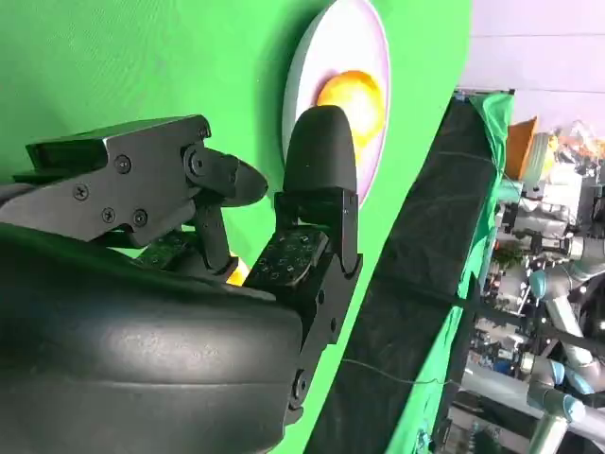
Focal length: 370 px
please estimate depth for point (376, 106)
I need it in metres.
around 0.329m
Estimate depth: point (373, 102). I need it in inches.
around 12.8in
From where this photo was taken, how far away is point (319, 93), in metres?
around 0.314m
